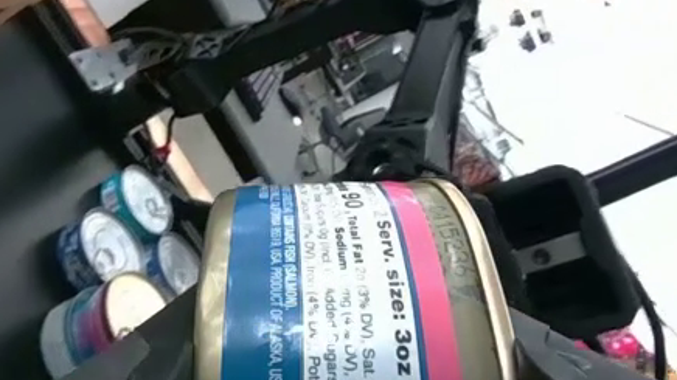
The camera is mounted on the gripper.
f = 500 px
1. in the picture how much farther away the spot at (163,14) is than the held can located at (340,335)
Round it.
about 80 centimetres
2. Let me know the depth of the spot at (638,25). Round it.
about 368 centimetres
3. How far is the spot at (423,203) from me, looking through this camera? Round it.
about 9 centimetres
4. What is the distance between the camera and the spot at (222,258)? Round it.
about 8 centimetres
